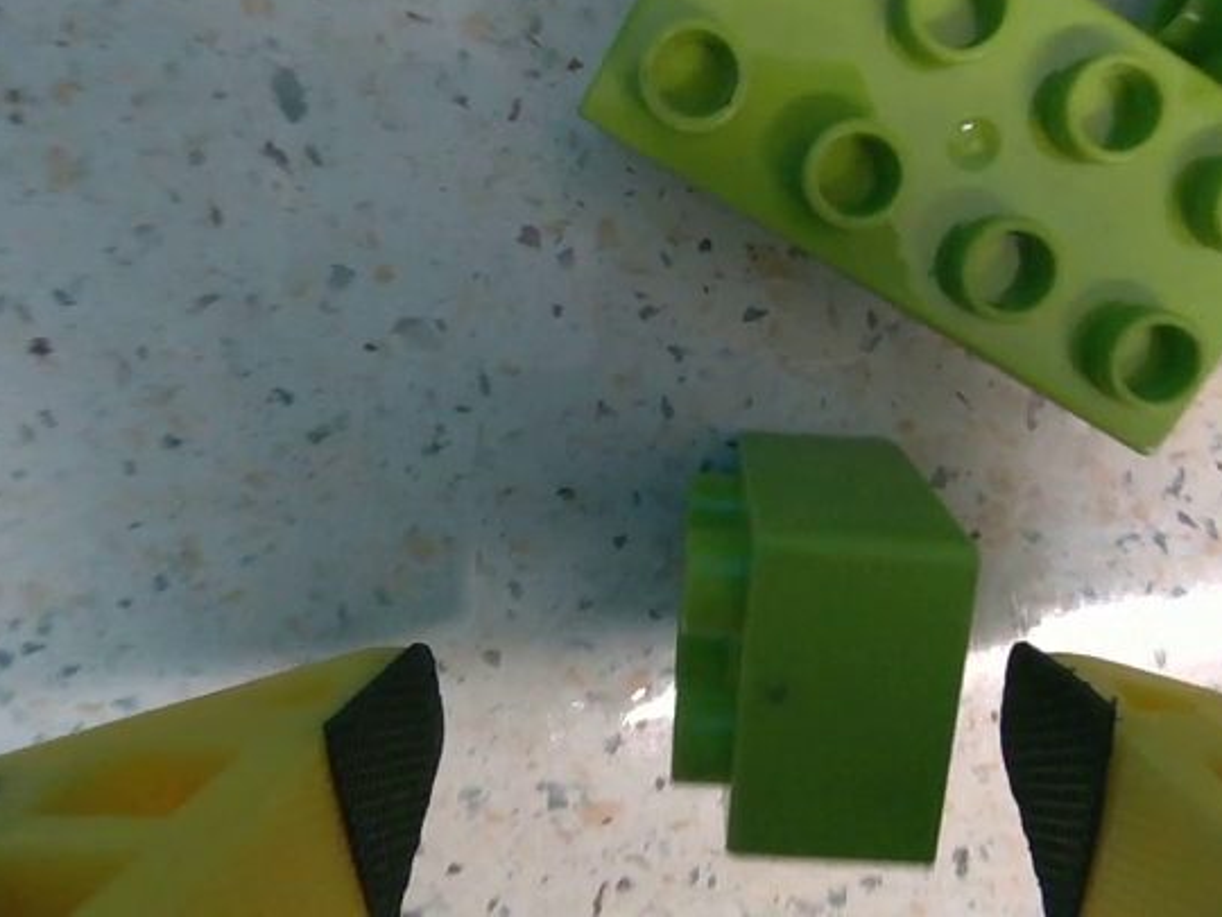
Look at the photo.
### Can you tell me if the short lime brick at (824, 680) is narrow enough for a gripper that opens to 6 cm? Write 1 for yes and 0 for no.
1

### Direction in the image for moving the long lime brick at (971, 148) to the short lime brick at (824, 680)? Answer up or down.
Down

